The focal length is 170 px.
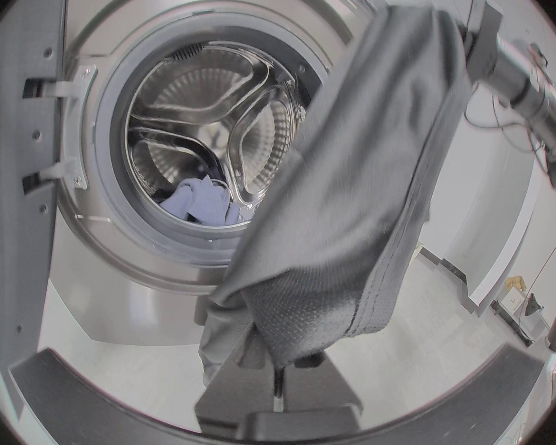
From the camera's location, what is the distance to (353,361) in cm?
42.4

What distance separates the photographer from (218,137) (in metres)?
0.394

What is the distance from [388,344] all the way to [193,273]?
2.458 ft

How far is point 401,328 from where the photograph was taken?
591 millimetres

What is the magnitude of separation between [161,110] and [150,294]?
40.7 centimetres

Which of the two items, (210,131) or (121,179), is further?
(210,131)

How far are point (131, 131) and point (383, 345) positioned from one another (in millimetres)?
1066

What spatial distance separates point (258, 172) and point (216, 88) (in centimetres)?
27.2

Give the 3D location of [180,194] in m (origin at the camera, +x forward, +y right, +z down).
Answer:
(0.302, -0.195, -0.056)

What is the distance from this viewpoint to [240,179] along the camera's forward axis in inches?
19.14

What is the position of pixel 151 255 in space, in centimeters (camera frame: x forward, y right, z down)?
(18.9, -16.8, 4.5)

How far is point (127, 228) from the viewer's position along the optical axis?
0.522 feet

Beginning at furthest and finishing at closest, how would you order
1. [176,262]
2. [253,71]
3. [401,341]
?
[401,341], [253,71], [176,262]

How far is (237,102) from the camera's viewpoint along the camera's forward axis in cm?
36.5

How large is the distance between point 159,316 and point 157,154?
38.1 centimetres

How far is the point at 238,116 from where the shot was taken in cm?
38.2

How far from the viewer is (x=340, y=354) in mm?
441

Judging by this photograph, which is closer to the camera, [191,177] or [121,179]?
[121,179]

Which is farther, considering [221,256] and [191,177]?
[191,177]

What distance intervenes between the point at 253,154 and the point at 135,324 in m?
0.508

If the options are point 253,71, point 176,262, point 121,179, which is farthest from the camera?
point 253,71

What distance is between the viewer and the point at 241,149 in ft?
1.417

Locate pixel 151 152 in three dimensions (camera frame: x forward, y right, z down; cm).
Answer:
(35.0, -32.9, -18.0)
